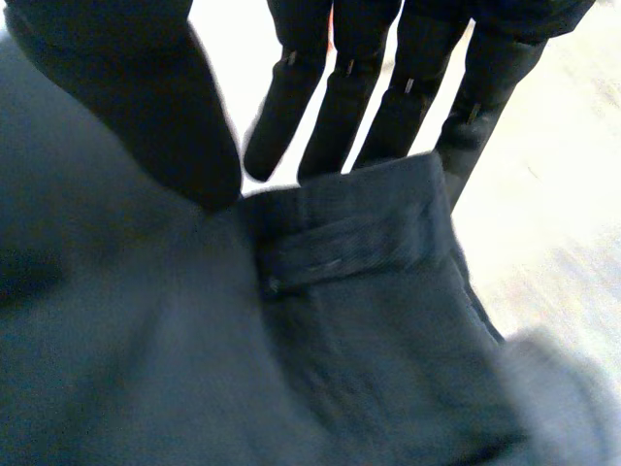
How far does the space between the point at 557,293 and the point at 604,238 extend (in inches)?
4.08

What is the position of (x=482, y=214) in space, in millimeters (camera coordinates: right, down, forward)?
(301, -27, 653)

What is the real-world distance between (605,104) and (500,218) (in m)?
0.249

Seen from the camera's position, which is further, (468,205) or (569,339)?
(468,205)

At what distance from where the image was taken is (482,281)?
0.612 m

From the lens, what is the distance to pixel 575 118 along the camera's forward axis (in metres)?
0.632

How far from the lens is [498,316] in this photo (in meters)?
0.580

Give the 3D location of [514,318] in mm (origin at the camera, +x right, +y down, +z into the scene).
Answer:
(310, 133, 568)

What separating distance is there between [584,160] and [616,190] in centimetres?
6.7

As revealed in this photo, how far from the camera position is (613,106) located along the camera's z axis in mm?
609

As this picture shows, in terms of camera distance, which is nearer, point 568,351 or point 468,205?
point 568,351

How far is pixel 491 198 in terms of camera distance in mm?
654

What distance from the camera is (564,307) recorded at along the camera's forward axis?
21.29 inches

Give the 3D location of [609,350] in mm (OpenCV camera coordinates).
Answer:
(397, 159, 497)

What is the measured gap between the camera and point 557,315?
1.776ft

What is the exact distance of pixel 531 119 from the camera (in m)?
0.671

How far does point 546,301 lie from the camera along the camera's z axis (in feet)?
1.821

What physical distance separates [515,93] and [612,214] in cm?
28.2

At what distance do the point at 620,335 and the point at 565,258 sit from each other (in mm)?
119

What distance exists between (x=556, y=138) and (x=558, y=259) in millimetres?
214
